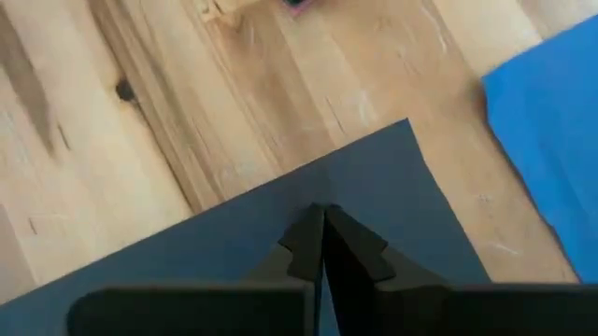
- closest to lens, the spot at (x=393, y=155) or the spot at (x=344, y=234): the spot at (x=344, y=234)
- the spot at (x=209, y=109) z-depth: 0.109 meters
- the spot at (x=258, y=181) depth estimate: 0.108 meters
- farther item, the spot at (x=432, y=16) vs the spot at (x=21, y=101): the spot at (x=432, y=16)
- the spot at (x=360, y=37) depth value: 0.120 meters
- measured distance the spot at (x=360, y=37) to the spot at (x=393, y=155): 0.049 meters
